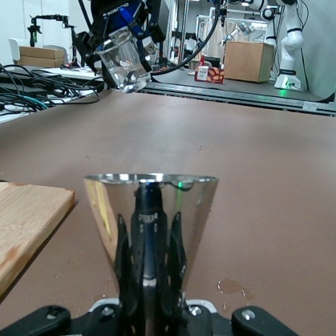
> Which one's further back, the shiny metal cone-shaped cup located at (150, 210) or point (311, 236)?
Point (311, 236).
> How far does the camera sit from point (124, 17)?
Around 41.7 centimetres.
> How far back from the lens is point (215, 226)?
Around 34.5 centimetres.
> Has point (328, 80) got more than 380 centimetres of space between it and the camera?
No.
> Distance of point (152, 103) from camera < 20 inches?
No.
